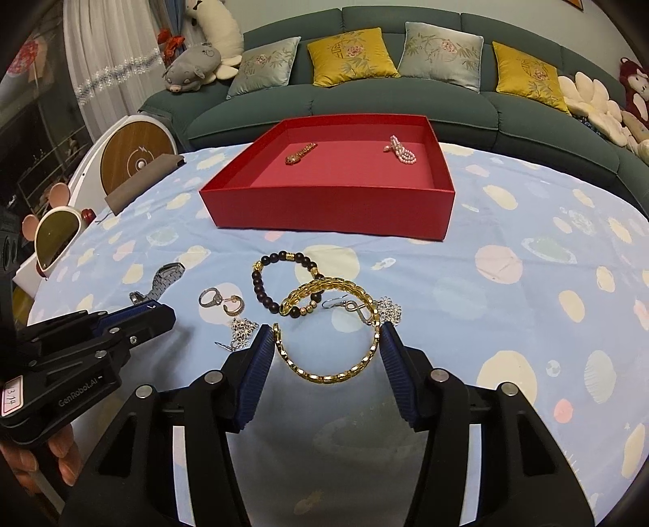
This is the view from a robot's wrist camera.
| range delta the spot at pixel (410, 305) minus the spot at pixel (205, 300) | -0.03m. |
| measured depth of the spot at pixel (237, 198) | 0.22m. |
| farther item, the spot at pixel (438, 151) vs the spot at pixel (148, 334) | The spot at pixel (438, 151). |
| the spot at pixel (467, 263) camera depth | 0.18m. |
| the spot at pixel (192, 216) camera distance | 0.29m. |
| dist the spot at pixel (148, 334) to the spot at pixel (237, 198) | 0.15m. |
